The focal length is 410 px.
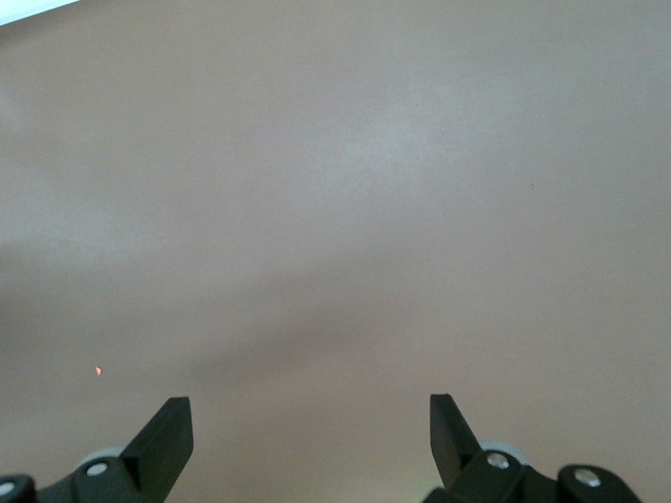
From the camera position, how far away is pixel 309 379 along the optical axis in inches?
26.52

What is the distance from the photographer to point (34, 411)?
690 mm

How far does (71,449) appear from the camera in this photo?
698 millimetres

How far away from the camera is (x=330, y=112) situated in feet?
2.02

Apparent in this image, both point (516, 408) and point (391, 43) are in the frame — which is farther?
point (516, 408)

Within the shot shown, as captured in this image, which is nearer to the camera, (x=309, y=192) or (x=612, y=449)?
(x=309, y=192)

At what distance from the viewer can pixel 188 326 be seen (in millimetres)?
665

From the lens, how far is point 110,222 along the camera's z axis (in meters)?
0.65

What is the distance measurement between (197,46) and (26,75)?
0.27m

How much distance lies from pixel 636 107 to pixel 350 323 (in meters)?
0.55

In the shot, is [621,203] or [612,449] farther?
[612,449]

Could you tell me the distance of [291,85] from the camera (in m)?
0.61

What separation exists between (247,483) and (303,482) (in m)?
0.10

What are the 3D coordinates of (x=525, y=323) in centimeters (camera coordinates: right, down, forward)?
(30.3, 11.4, 65.3)

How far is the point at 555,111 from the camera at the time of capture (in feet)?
1.99

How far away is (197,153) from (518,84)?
0.50 metres

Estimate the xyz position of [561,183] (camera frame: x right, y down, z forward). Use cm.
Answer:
(34.5, -10.7, 62.2)

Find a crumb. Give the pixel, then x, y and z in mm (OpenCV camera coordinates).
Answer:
(99, 370), at (-403, 198, 678)
